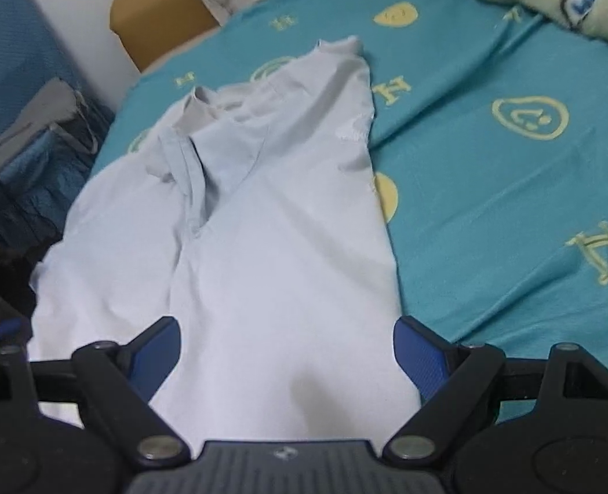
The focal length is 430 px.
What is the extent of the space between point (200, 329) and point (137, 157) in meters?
0.300

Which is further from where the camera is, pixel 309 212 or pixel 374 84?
pixel 374 84

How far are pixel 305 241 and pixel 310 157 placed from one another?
0.089 metres

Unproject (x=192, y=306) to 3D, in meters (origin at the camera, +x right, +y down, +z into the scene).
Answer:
(-0.078, 0.042, 0.294)

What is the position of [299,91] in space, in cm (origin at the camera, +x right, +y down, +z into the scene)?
(-0.4, -15.4, 40.8)

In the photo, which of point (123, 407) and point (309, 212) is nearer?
point (123, 407)

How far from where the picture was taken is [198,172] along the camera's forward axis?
1.259 feet

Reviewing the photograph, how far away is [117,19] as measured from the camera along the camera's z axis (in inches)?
34.99

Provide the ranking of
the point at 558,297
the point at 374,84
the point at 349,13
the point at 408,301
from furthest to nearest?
the point at 349,13 > the point at 374,84 > the point at 408,301 > the point at 558,297

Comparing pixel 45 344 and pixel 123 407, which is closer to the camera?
pixel 123 407

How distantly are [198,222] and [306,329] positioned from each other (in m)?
0.161

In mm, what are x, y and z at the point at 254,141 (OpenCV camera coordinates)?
(-46, -97, 386)

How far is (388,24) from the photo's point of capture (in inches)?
21.38

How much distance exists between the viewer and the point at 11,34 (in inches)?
35.96

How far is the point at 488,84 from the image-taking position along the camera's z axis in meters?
0.392

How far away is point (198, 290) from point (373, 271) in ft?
0.418

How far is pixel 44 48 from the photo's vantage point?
972 mm

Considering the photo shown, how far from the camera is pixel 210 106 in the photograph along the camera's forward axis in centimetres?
47.7

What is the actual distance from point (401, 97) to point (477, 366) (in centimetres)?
35.7

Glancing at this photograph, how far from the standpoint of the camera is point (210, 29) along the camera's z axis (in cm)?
89.8

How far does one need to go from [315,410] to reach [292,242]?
12.7 centimetres

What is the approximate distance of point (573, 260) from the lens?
225mm

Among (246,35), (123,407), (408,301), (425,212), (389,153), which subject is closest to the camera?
(123,407)
